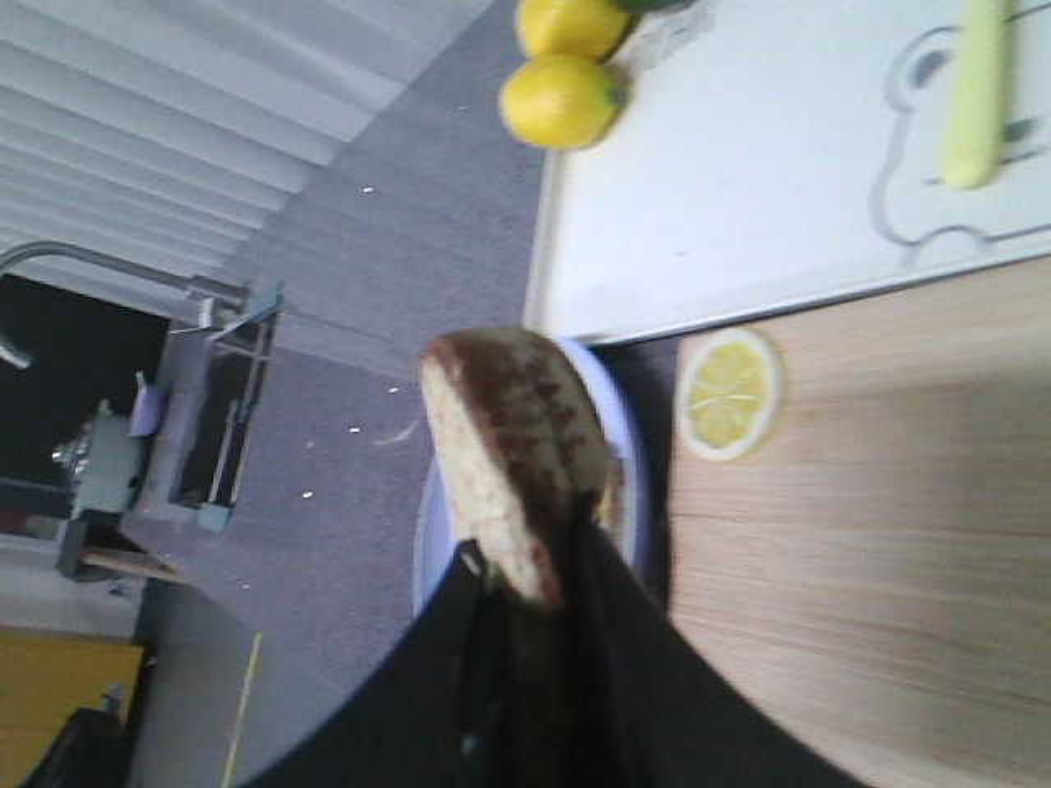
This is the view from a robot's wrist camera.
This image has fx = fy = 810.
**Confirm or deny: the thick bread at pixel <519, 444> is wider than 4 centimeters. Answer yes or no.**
No

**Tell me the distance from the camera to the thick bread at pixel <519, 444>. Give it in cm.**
10.5 centimeters

